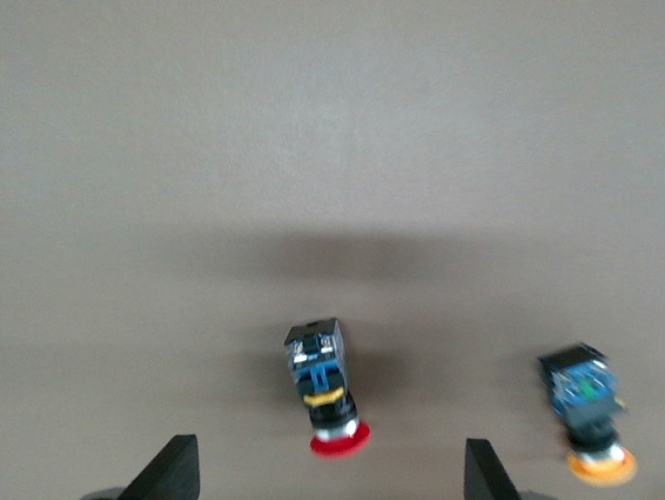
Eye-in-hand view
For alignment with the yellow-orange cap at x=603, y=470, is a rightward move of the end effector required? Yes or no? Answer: yes
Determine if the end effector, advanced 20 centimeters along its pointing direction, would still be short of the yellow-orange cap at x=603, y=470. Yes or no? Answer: no
